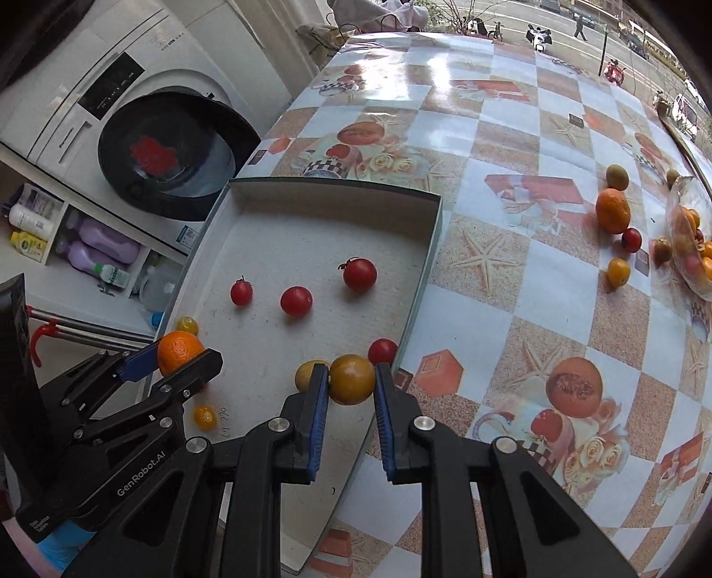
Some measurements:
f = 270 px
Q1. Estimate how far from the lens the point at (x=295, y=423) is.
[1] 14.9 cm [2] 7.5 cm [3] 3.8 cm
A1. [2]

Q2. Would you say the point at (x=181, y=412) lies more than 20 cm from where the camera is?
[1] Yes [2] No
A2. [2]

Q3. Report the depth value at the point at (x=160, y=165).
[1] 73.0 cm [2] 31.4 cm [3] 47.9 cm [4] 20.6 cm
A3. [3]

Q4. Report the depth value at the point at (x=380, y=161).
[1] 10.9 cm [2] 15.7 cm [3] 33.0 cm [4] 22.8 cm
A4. [4]

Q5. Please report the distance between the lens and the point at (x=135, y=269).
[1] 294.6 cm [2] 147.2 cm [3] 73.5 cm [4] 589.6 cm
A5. [3]

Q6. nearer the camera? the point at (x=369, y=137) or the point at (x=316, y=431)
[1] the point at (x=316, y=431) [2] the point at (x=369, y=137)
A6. [1]

